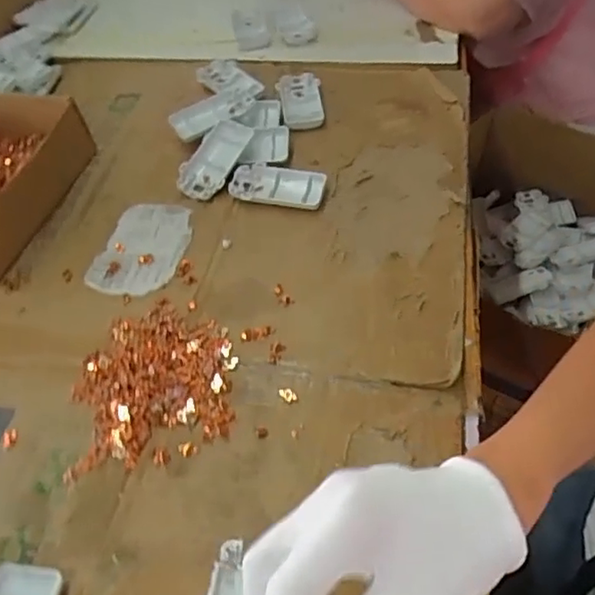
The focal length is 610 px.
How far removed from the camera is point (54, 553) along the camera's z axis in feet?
1.389

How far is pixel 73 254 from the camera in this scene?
0.589 meters

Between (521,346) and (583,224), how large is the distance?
0.229 meters

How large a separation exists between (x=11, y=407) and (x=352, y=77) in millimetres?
511

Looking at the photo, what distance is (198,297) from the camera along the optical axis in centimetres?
54.0

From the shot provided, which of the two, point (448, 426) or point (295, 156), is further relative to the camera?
point (295, 156)

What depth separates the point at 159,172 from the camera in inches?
25.45

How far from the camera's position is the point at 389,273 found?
0.538 meters

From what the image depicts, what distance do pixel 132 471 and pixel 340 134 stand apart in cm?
40.5

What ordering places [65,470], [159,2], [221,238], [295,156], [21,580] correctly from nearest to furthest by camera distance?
[21,580]
[65,470]
[221,238]
[295,156]
[159,2]

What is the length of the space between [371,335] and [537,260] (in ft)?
1.444

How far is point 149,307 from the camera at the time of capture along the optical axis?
0.541m

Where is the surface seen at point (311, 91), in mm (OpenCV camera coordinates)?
(17, -242, 703)

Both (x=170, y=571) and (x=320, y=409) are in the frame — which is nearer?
(x=170, y=571)

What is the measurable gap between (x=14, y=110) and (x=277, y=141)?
0.288m

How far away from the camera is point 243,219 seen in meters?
0.595

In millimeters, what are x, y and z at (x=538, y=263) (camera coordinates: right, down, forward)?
(337, -48, 829)

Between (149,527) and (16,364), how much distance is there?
0.190 m

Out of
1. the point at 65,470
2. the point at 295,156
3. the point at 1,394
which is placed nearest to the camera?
the point at 65,470

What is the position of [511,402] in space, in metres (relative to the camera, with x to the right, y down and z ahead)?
(0.289, 0.142, 0.811)

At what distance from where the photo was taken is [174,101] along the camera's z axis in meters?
0.713

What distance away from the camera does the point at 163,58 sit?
78.7cm
